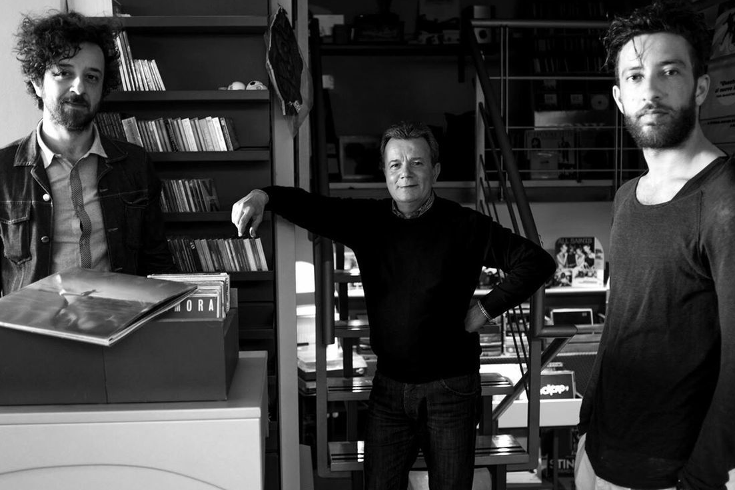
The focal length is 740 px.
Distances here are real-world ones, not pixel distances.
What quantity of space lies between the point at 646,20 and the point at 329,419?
4.03m

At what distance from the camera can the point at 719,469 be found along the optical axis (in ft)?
4.58

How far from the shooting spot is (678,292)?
150 centimetres

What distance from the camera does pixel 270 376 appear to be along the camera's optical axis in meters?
2.65

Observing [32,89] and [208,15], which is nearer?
[32,89]

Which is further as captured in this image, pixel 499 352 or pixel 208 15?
pixel 499 352

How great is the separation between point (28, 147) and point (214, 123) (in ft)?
2.77

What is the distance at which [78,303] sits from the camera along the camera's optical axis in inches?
45.5

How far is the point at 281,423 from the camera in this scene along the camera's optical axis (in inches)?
96.3

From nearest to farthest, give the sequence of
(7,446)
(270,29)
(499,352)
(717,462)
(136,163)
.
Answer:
(7,446) → (717,462) → (136,163) → (270,29) → (499,352)

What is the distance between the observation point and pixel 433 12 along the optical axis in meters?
5.59

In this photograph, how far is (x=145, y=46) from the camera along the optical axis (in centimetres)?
273

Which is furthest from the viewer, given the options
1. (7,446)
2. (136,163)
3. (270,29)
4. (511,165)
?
(511,165)

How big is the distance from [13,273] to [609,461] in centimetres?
153

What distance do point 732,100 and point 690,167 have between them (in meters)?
3.14

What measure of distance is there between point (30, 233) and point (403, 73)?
4220 millimetres

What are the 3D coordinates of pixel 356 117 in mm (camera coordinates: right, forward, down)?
(-88, 5733, -980)

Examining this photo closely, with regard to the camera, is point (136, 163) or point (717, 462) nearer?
point (717, 462)

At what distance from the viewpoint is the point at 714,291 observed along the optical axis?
1.47m

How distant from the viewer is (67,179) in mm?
1971

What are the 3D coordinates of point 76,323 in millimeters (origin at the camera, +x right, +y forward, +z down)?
(-440, 1113, 118)

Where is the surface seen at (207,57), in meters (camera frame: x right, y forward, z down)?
(-0.60, 2.79, -0.71)

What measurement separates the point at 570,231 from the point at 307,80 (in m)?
3.59
